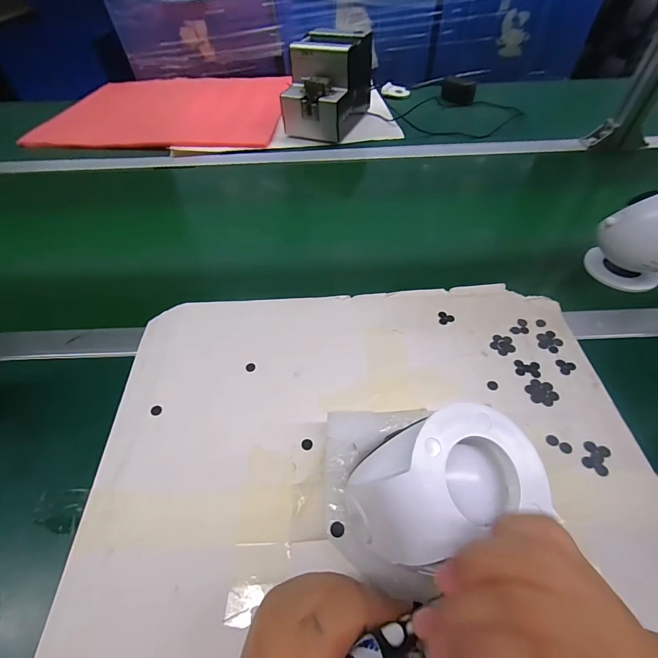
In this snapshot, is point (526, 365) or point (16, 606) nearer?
point (16, 606)

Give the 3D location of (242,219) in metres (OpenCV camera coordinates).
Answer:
(-0.304, -0.385, 1.231)

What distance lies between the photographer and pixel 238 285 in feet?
4.33

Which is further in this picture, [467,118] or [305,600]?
[467,118]

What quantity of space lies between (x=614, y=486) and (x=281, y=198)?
1146 millimetres

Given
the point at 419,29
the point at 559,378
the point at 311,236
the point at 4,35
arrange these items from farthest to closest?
the point at 4,35, the point at 311,236, the point at 419,29, the point at 559,378

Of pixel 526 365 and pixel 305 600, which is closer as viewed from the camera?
pixel 305 600

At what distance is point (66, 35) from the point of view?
5.173 ft

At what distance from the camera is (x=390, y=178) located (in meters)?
1.13

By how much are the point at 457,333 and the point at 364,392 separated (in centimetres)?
13.6

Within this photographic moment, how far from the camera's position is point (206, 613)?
0.838 feet

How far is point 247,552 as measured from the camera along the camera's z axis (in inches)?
11.03

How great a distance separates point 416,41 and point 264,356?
1.00 meters

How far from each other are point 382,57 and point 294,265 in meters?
0.67

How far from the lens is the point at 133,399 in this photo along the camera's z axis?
364 millimetres

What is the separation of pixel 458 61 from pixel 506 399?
3.415 feet

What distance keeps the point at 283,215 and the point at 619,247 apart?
1005 mm

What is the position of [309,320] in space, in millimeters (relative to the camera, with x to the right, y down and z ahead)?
(-24, -10, 421)

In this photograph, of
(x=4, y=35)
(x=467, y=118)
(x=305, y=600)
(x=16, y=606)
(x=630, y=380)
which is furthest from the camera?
(x=4, y=35)

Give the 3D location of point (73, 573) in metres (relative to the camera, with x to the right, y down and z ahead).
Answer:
(-0.201, 0.192, 0.275)

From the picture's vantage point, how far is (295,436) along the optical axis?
33.9 cm

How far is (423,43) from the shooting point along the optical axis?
93.1 centimetres

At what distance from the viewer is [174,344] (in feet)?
1.32
